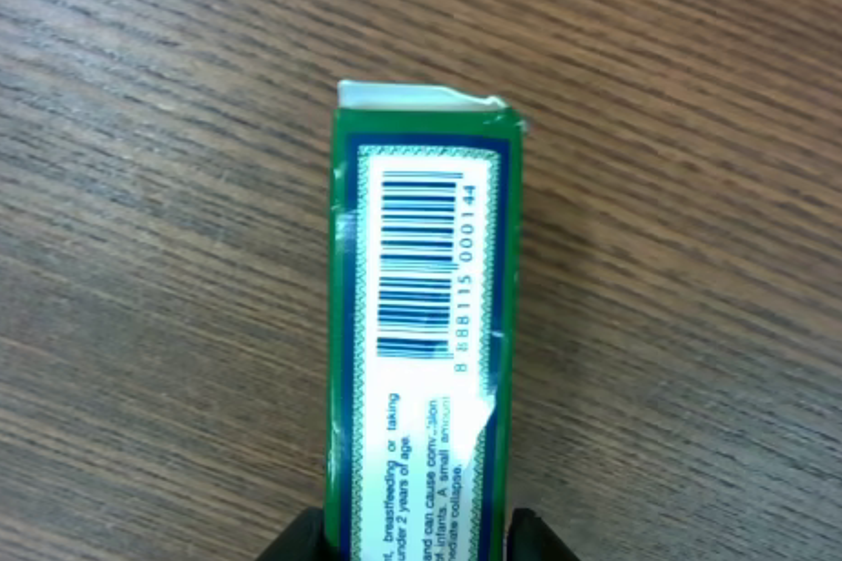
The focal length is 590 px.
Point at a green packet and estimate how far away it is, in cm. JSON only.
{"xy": [427, 144], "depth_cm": 7.0}
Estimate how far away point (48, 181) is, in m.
0.108
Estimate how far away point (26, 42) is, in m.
0.106
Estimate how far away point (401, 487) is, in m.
0.077
